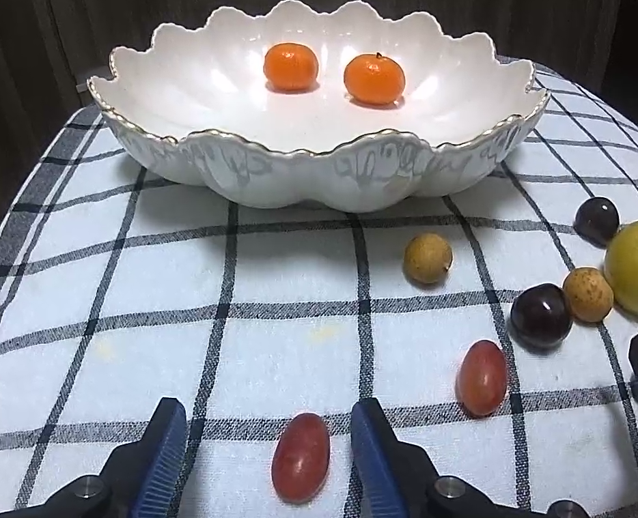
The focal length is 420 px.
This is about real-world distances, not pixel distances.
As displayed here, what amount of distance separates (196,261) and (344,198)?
77 millimetres

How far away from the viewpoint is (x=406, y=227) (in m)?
0.216

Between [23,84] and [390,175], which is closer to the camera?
[390,175]

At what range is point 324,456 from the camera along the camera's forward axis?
12.3cm

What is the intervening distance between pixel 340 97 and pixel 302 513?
29.0 centimetres

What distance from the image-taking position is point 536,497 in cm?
11.7

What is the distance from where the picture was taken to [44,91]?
1.942 ft

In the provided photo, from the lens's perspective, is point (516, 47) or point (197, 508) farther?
point (516, 47)

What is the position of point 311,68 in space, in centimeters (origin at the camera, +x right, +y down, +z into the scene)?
(-0.2, -15.3, 31.2)

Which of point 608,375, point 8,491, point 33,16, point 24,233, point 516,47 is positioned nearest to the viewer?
point 8,491

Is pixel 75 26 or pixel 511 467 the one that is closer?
pixel 511 467

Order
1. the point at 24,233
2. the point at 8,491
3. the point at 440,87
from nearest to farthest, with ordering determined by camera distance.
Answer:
the point at 8,491 < the point at 24,233 < the point at 440,87

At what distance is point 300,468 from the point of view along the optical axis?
0.117 meters

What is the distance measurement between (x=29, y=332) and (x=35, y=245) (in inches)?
2.55

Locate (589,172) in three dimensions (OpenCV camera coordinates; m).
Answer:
(0.211, -0.071, 0.272)

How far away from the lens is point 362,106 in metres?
0.306

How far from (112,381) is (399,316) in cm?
12.3

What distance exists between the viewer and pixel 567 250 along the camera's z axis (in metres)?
0.210

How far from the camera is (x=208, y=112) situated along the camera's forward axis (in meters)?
0.297

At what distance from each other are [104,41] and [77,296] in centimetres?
59.0

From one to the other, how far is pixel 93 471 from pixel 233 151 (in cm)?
12.9

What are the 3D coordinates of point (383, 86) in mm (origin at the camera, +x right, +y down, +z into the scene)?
(50, -129, 293)

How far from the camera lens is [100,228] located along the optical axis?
21.4cm
